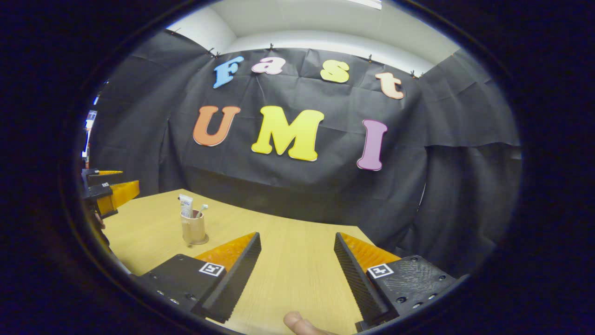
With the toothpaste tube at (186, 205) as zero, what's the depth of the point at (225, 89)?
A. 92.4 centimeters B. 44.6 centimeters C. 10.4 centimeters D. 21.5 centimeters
B.
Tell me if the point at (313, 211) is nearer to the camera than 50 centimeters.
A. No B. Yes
A.
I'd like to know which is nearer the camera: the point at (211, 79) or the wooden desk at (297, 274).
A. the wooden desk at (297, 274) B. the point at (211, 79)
A.
